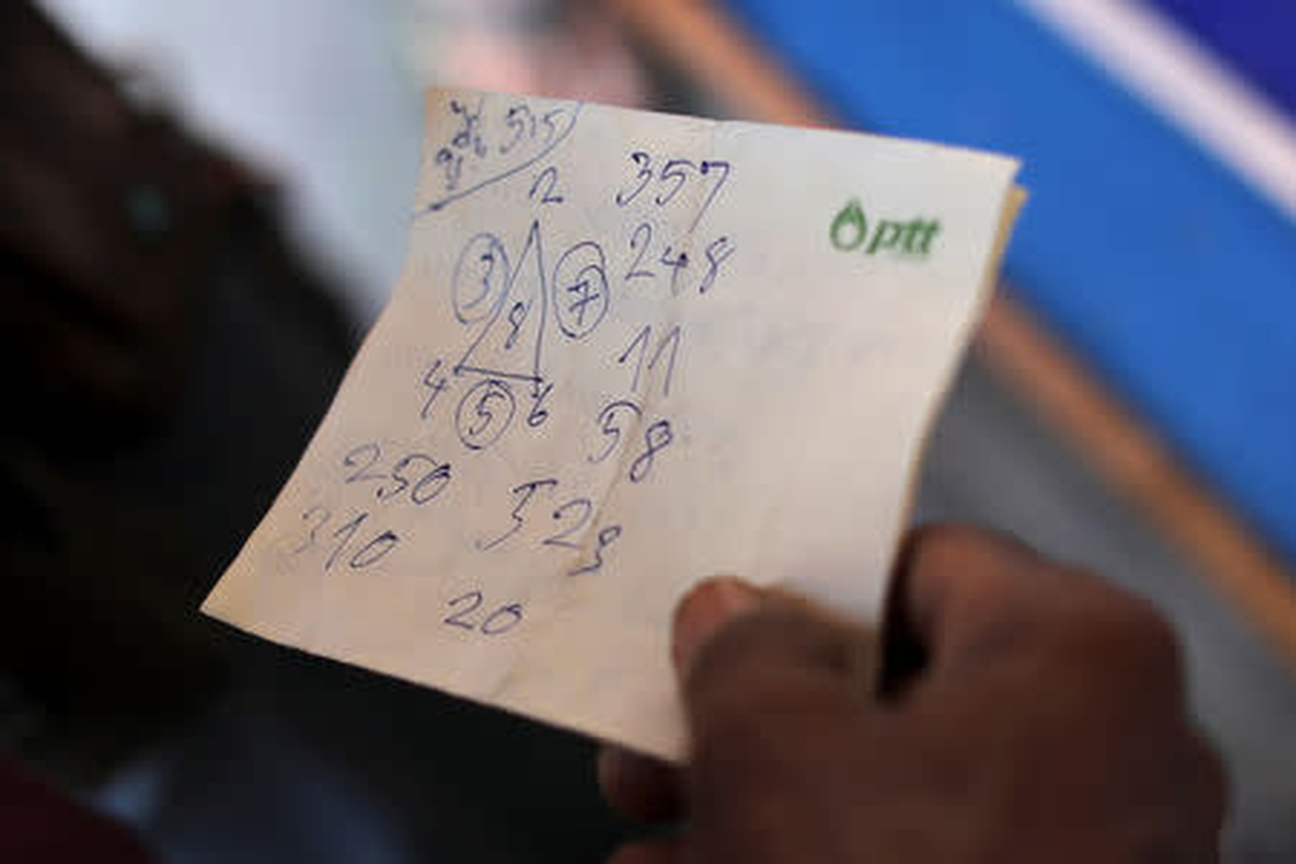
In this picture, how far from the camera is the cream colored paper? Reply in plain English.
Roughly 18.6 cm from the viewpoint.

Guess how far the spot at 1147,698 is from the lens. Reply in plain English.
Its depth is about 15.3 cm.

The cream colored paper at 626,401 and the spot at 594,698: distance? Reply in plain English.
Around 4.1 cm, point to point.

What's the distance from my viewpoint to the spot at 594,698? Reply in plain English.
The camera is 17.6 cm from the spot at 594,698.

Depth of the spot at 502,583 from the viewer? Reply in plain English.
Its depth is about 18.5 cm.

